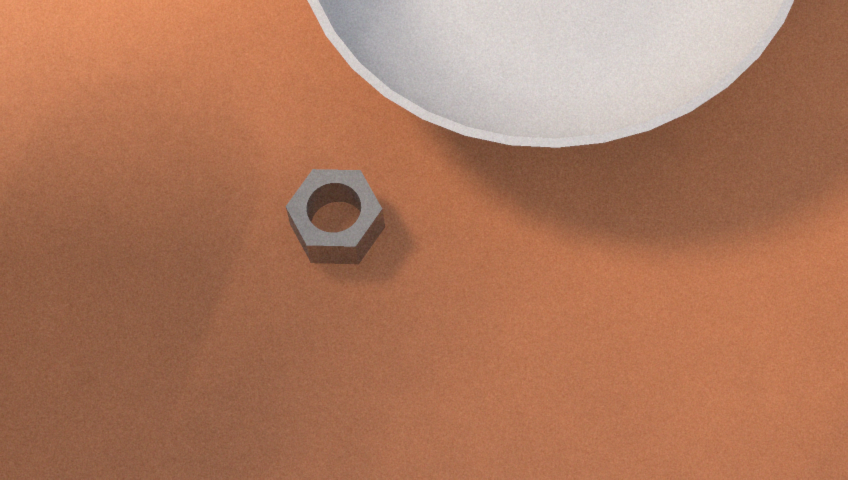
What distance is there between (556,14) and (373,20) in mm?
59

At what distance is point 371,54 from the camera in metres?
0.79

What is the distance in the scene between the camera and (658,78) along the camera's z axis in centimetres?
80.1

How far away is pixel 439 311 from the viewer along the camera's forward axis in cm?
78.4

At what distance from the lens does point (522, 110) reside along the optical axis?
0.80 meters

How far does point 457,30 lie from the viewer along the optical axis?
82.0 centimetres

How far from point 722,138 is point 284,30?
0.14 m

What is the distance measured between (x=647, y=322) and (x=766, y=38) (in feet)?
0.30

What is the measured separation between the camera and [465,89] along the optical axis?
80.4 cm

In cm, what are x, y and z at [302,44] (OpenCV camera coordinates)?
(-3.9, -6.3, 82.5)

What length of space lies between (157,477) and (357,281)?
86mm

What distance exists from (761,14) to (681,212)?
0.07 metres

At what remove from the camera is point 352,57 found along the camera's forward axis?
0.78m

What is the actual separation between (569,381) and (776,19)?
0.411 feet

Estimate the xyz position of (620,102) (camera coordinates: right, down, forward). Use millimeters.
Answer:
(61, -42, 797)

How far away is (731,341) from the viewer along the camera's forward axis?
2.543 feet

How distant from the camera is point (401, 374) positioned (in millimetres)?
777

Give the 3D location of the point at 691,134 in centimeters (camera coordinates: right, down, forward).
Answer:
(8.3, -3.3, 80.4)
